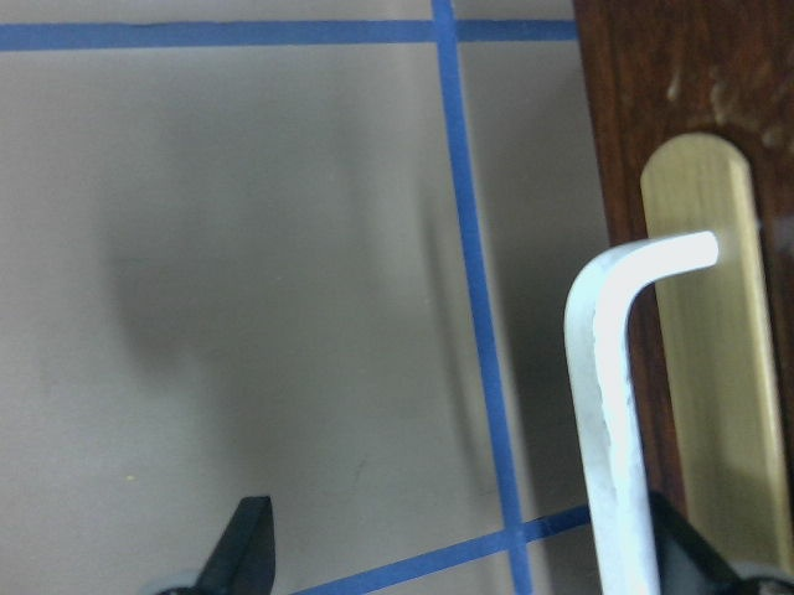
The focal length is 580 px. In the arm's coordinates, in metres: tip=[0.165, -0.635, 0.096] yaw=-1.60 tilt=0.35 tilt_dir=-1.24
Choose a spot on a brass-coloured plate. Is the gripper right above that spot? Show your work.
Brass-coloured plate: pixel (712, 372)
Where the gripper would land: (357, 432)
Error right in the image ≈ 0.055 m
Error up in the image ≈ 0.039 m
Image right, in the arm's axes = (cos(yaw), sin(yaw)) = (cos(-1.60), sin(-1.60)) = (-0.029, -1.000)
Image up, in the arm's axes = (-sin(yaw), cos(yaw)) = (1.000, -0.029)
Move = error right × image right + error up × image up = 0.055 × (-0.029, -1.000) + 0.039 × (1.000, -0.029) = (0.037, -0.056) m
Target = tip + move = (0.165, -0.635) + (0.037, -0.056) = (0.202, -0.691) m
Length of the move = √(0.037² + (-0.056)²) = 0.067 m
Lined up (within 0.02 m)? 0.067 ≥ 0.02, so no
